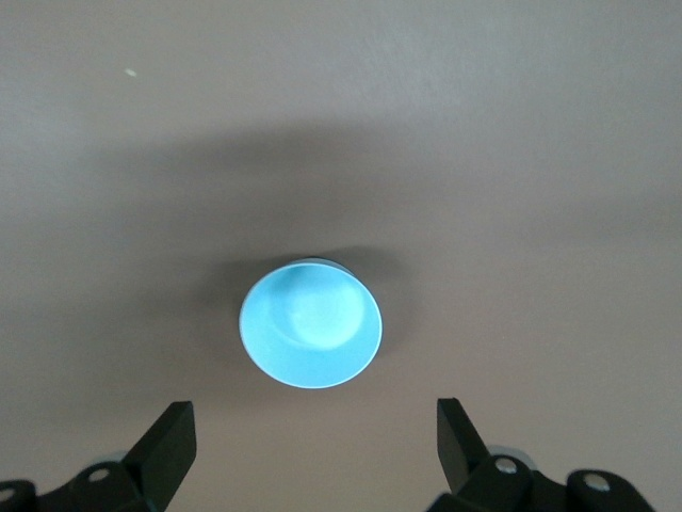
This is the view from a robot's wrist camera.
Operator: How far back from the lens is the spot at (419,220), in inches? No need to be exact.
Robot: 14
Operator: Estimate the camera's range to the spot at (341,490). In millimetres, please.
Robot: 475
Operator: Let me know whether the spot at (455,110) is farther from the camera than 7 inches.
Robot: yes
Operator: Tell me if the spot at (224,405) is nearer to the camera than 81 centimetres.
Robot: yes
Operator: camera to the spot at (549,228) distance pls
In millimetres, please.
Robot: 365
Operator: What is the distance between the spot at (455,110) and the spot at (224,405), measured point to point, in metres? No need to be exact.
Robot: 0.37
